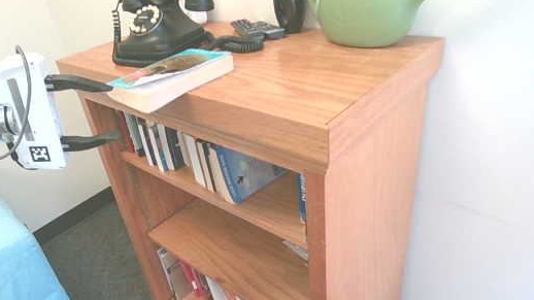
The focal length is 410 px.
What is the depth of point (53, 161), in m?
0.703
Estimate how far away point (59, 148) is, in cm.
69.3
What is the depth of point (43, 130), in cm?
66.9
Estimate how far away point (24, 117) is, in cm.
65.7
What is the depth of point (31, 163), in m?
0.703
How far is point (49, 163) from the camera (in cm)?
70.5
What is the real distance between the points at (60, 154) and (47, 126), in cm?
5.6
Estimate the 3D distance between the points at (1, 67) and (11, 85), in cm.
3.2
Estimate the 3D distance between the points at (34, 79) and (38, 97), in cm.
2.9
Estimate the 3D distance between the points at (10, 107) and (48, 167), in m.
0.120
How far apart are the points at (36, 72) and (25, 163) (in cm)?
17.3
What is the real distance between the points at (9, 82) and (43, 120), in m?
0.073
